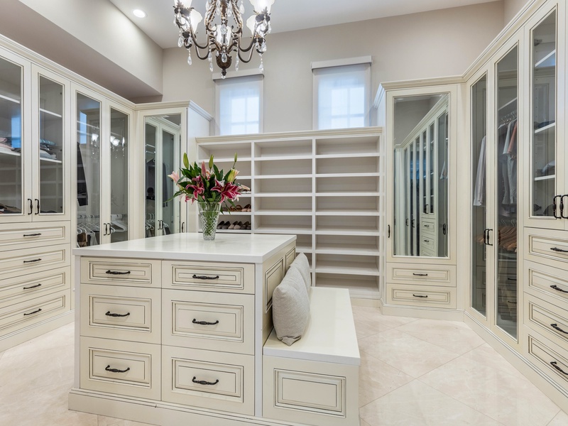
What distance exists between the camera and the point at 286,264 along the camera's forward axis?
2.01 meters

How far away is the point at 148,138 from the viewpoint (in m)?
3.74

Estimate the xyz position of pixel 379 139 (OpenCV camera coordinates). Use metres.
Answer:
(1.09, -0.85, 3.38)

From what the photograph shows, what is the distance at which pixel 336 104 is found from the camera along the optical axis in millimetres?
3778

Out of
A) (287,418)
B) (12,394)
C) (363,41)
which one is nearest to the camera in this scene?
(287,418)

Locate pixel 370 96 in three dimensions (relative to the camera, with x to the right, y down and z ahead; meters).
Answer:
(1.09, -1.46, 3.69)

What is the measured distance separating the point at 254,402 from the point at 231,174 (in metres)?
1.29

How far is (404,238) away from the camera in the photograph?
3.09 metres

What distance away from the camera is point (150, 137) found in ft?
12.3

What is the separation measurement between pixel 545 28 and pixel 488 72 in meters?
0.64

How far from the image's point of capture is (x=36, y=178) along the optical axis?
246 centimetres

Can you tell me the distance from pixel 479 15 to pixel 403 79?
3.46 ft

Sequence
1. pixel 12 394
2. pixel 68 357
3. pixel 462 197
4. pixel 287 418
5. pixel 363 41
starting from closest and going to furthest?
pixel 287 418 → pixel 12 394 → pixel 68 357 → pixel 462 197 → pixel 363 41

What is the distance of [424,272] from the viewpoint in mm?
3044

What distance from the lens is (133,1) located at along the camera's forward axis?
10.6ft

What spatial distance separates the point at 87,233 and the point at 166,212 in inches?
37.2

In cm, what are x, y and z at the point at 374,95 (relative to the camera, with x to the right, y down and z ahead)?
(113, -148, 369)

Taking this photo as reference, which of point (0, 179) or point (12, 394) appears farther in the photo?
point (0, 179)

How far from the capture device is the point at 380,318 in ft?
9.80

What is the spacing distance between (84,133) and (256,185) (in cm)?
197

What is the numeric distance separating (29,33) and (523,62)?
13.7 ft

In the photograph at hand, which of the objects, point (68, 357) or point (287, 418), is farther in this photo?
point (68, 357)

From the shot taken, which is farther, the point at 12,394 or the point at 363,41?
the point at 363,41
